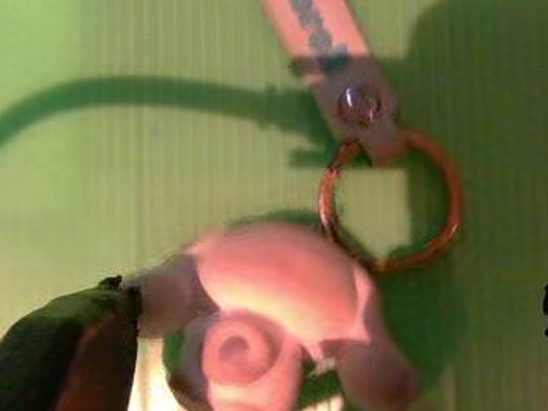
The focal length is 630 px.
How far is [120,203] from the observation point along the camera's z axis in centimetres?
12.4

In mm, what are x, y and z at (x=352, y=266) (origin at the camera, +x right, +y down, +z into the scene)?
(13, 10, 105)

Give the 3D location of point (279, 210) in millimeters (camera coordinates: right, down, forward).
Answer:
(1, 1, 121)

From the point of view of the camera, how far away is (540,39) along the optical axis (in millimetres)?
125

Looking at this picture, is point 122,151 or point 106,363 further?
point 122,151

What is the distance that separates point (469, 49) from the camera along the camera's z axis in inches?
4.91

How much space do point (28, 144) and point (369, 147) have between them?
2.62 inches

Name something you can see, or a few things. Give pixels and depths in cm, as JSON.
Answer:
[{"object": "pink charm", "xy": [265, 329], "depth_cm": 9.8}]

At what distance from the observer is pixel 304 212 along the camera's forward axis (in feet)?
0.40

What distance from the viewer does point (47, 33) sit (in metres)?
0.13

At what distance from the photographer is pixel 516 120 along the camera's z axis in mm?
123

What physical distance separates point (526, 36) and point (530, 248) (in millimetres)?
42

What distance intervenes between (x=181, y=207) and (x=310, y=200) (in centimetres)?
2.5

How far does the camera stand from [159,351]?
0.374ft

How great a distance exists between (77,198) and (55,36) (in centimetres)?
3.3

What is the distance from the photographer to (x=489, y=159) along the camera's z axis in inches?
4.78

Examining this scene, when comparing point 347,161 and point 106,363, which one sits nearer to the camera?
point 106,363
